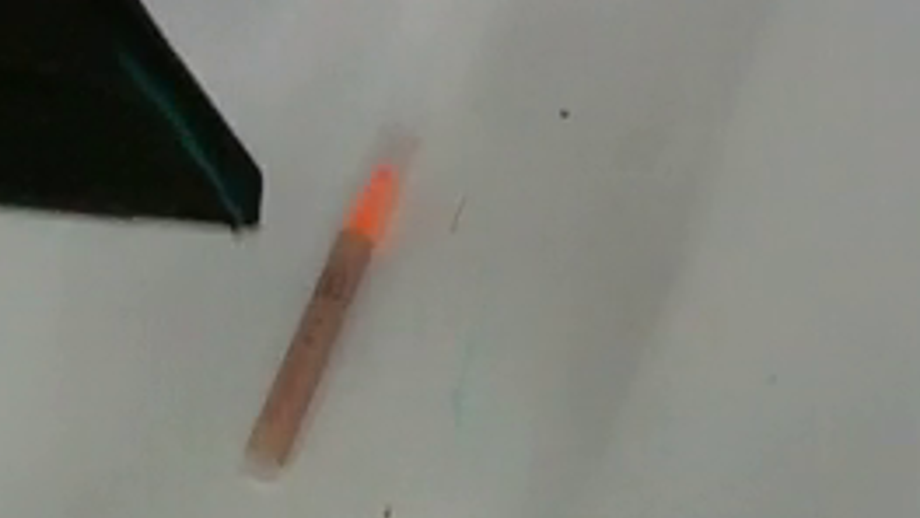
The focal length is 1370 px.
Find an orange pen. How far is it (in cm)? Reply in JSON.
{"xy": [369, 215], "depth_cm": 42.7}
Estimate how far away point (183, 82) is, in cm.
25.4
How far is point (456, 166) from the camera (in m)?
0.43
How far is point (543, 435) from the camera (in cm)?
38.3
